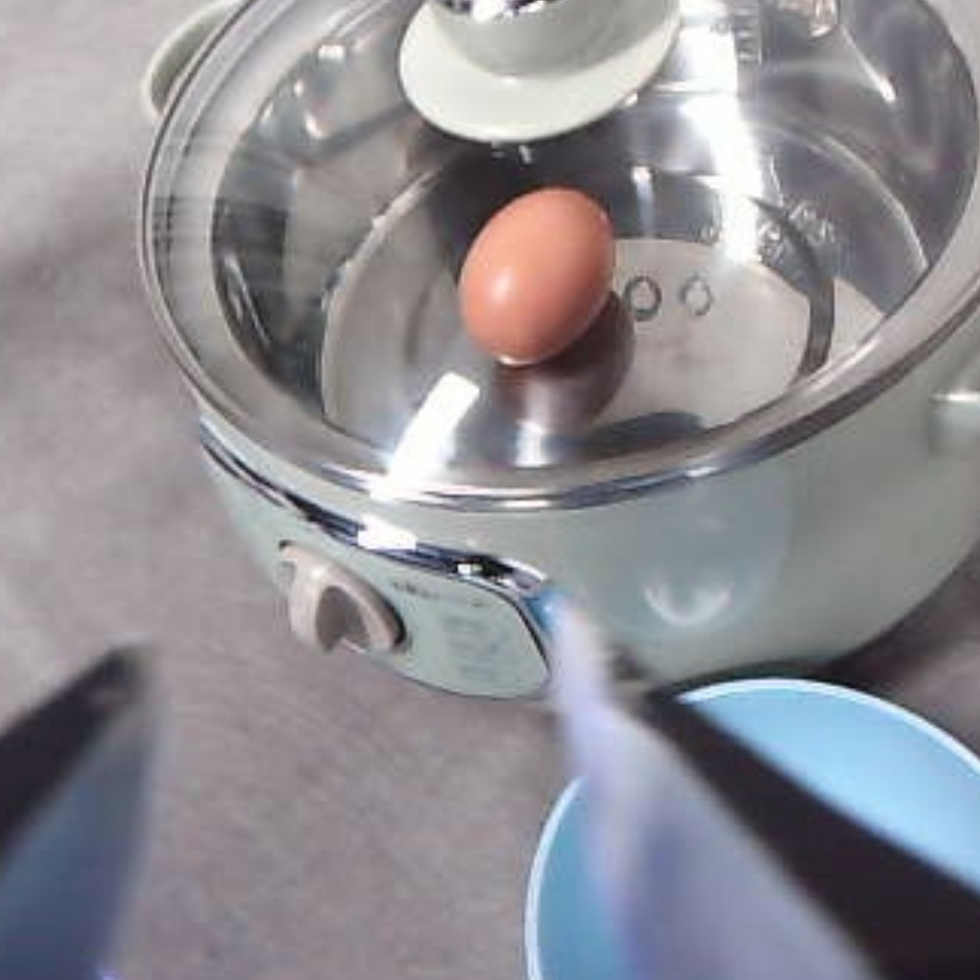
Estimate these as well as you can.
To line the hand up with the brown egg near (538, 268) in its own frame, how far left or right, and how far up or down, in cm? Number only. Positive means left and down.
-5.0, 3.4
